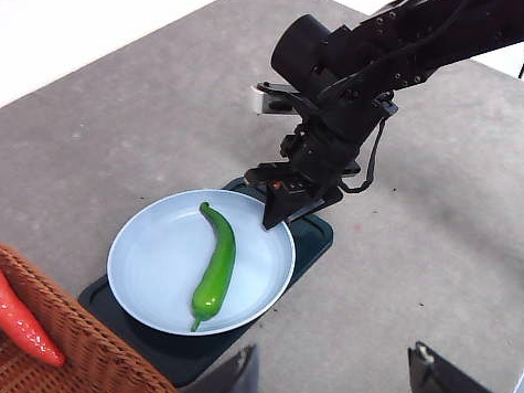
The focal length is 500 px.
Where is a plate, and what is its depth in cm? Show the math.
Pixel: (162, 250)
Edges: (107, 262), (293, 262)
Span in the image = 293 − 107 = 186 px
Physical span ≈ 20.1 cm
Depth = focal length × physical span ÷ span in the image = 500 × 20.1 ÷ 186 = 54.0 cm
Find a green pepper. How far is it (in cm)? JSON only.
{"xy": [209, 296], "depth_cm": 52.4}
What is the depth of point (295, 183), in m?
0.533
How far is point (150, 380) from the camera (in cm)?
42.5
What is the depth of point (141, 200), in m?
0.636
